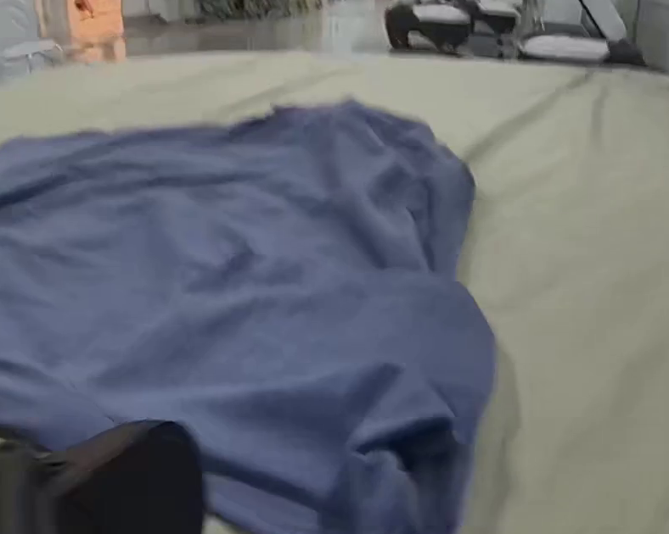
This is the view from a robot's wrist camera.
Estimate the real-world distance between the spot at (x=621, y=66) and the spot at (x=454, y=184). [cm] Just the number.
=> 246.3
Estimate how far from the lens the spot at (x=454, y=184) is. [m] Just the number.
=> 0.386
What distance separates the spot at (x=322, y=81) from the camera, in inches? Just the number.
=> 32.4
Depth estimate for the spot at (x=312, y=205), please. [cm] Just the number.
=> 38.8
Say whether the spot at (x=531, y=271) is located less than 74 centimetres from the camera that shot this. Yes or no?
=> Yes
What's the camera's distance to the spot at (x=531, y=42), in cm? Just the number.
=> 236.0
